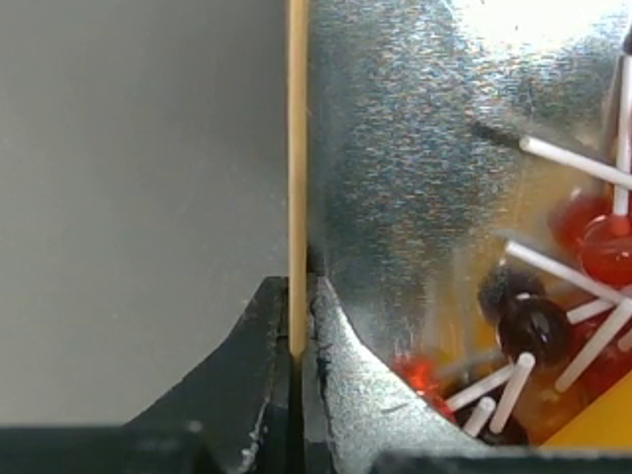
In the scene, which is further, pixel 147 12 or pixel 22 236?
pixel 22 236

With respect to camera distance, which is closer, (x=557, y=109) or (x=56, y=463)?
(x=56, y=463)

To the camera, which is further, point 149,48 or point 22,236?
point 22,236

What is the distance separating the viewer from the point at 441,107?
0.509ft

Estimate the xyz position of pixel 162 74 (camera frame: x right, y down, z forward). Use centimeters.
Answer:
(-3.5, -3.7, 17.2)

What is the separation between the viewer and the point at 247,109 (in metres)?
0.171

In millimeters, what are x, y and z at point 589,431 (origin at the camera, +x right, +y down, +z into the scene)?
(46, 33, 133)

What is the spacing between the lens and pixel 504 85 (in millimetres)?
152

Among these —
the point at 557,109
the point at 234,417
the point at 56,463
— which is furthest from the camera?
the point at 557,109

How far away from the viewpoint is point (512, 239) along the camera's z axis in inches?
6.46

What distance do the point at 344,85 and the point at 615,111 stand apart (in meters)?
0.053

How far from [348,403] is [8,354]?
0.485 ft

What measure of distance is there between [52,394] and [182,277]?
5.4 cm

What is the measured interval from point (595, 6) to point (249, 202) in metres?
0.084

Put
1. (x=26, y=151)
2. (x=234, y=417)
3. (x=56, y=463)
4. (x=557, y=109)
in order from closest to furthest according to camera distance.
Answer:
(x=56, y=463), (x=234, y=417), (x=557, y=109), (x=26, y=151)

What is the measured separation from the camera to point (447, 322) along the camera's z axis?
17.2cm

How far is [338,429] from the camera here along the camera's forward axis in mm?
80

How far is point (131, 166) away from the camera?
0.181 metres

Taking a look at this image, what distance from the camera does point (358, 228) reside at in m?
0.167

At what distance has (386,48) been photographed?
0.152 meters

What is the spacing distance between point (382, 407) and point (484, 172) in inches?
3.33

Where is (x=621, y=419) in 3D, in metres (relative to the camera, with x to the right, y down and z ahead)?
(0.050, 0.030, 0.129)

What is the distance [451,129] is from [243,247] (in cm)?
5.7
